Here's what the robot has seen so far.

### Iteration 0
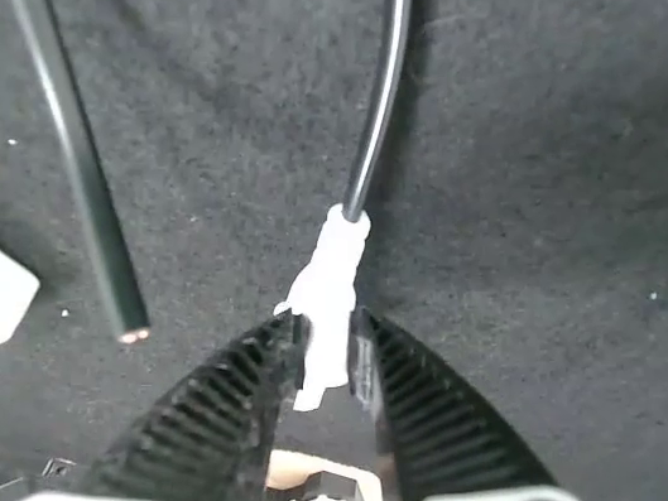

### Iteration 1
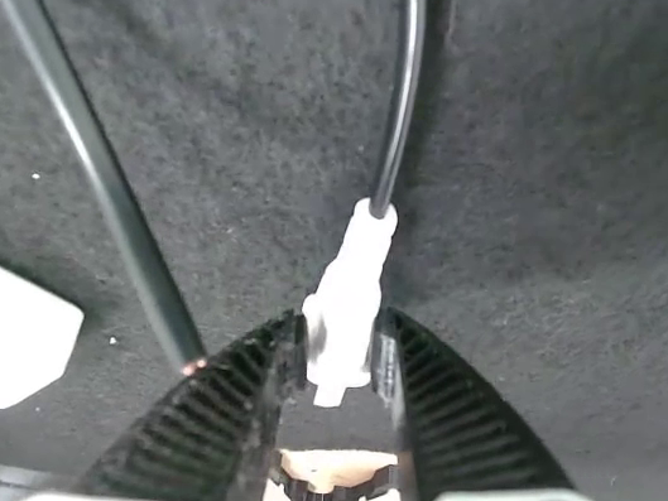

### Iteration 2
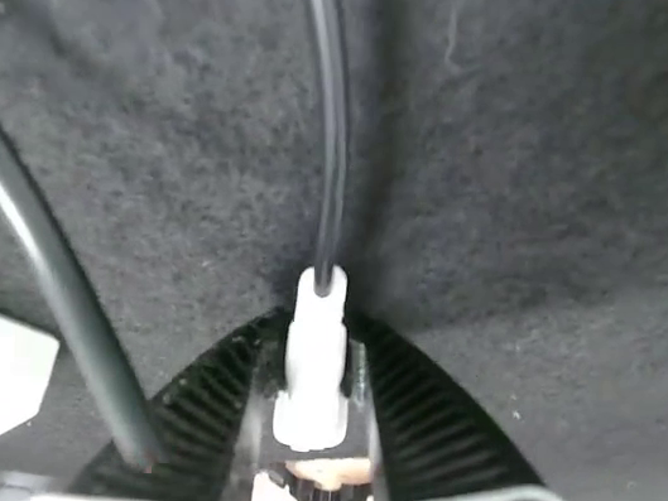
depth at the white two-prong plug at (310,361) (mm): 112
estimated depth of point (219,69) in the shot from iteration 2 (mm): 77
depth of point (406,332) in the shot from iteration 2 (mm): 121
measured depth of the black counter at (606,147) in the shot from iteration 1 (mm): 102
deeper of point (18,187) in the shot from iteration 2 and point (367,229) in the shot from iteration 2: point (367,229) in the shot from iteration 2
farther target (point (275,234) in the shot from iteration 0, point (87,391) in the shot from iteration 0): point (87,391) in the shot from iteration 0
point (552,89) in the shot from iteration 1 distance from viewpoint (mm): 95
